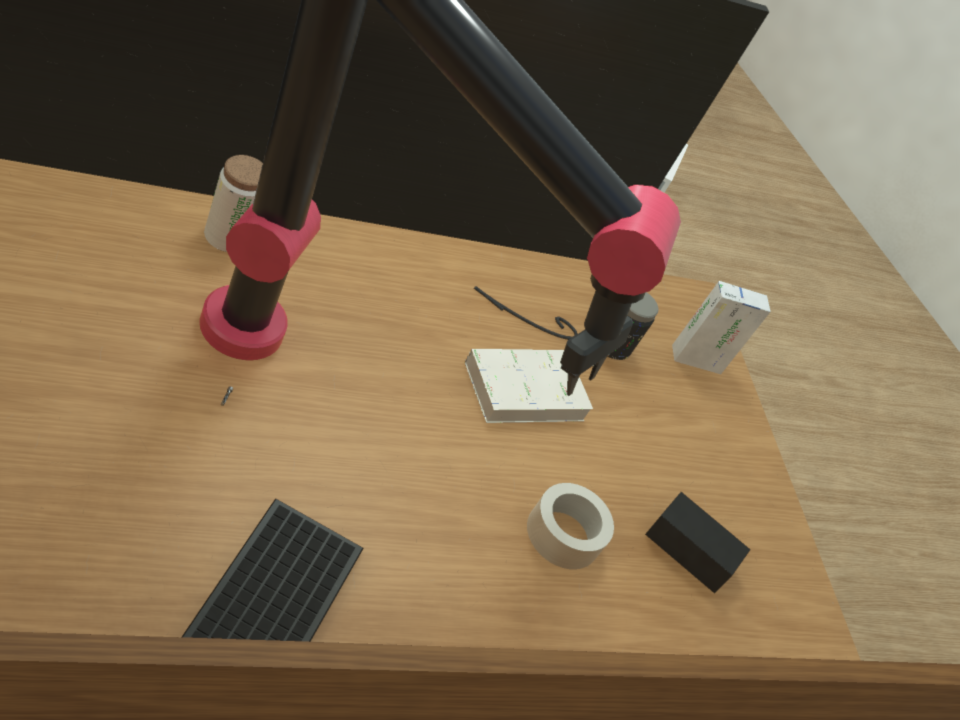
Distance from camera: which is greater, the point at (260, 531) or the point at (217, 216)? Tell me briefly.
Farther: the point at (217, 216)
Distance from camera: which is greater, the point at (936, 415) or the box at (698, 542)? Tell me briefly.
Farther: the point at (936, 415)
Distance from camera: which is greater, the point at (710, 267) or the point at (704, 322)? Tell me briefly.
Farther: the point at (710, 267)
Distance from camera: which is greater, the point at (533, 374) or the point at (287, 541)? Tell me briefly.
Farther: the point at (533, 374)
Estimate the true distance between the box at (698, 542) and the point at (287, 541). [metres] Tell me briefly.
I'd say 0.59 meters.
